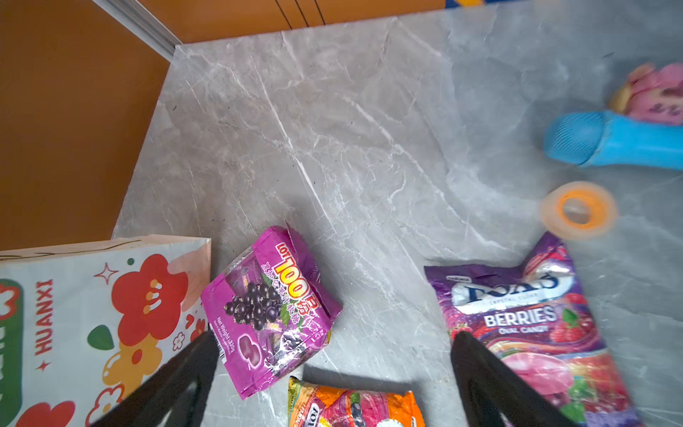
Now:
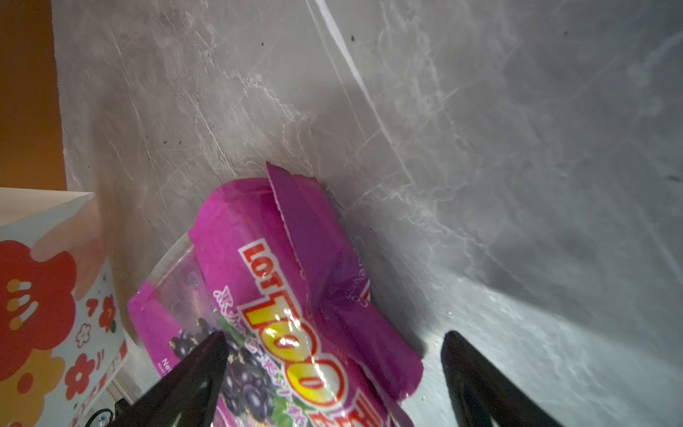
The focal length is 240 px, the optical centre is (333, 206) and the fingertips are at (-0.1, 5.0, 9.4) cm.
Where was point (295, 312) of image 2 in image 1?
[294, 263]
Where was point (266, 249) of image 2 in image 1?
[285, 245]
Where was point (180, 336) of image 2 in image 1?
[232, 300]
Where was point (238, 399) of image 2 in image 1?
[262, 317]
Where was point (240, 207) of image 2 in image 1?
[277, 232]
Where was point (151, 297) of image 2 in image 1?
[221, 281]
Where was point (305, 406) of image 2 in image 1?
[294, 301]
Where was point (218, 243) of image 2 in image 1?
[266, 246]
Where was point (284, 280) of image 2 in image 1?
[291, 254]
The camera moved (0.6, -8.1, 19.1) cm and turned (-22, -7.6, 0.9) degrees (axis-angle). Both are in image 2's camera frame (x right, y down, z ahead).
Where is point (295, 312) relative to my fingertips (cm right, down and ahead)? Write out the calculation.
Same point in image 1: (294, 263)
Lens distortion: small
Corrected for the turn = (294, 263) rotated by (22, 7.6, -0.9) degrees = (327, 170)
Disparity in y = 170 - 312 = -142 px
Pixels from centre = 170 - 206 = -36 px
Depth = (focal length × move down - pixels from centre × move ahead) / disparity = (240 × (-8.1) - (-36) × 19.1) / (-142) = (-1944 - (-687.6)) / (-142) = -1256.4 / (-142) = 8.8 cm
Right of the camera ≈ -1.4 cm
Down from the camera ≈ 3.6 cm
Offset = (right, down, depth) - fingertips = (-1.4, 3.6, 8.8) - (-0.1, 5.0, 9.4) = (-1.3, -1.4, -0.6) cm
If I closed now, would that point be between the fingertips? maybe
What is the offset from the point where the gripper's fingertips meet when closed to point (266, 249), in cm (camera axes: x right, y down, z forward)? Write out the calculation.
Same point in image 1: (285, 245)
Lens distortion: small
Corrected for the turn = (285, 245) rotated by (22, 7.6, -0.9) degrees = (317, 152)
Disparity in y = 152 - 249 = -97 px
Pixels from centre = 152 - 206 = -54 px
Depth = (focal length × move down - pixels from centre × move ahead) / disparity = (240 × (-8.1) - (-54) × 19.1) / (-97) = (-1944 - (-1031.4)) / (-97) = -912.6 / (-97) = 9.4 cm
Right of the camera = (x - centre x) × depth / focal length = (266 - 333) × 9.4 / 240 = -2.6 cm
Down from the camera = (y - centre y) × depth / focal length = (249 - 206) × 9.4 / 240 = 1.7 cm
Offset = (right, down, depth) - fingertips = (-2.6, 1.7, 9.4) - (-0.1, 5.0, 9.4) = (-2.5, -3.3, 0.0) cm
If I closed now, would that point be between the fingertips? no
